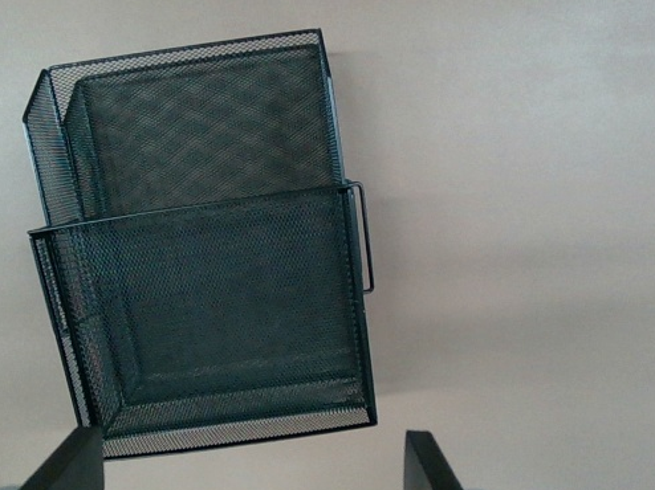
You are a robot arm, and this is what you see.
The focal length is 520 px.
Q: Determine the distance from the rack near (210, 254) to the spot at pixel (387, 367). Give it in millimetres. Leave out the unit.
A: 233
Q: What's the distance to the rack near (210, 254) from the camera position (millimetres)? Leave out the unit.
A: 532
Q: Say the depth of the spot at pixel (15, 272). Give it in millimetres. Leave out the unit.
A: 527
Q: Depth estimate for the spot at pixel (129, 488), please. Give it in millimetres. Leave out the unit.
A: 579
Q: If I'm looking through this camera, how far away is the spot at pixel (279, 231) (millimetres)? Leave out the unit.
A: 535
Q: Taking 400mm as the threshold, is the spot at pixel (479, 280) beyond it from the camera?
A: Yes.
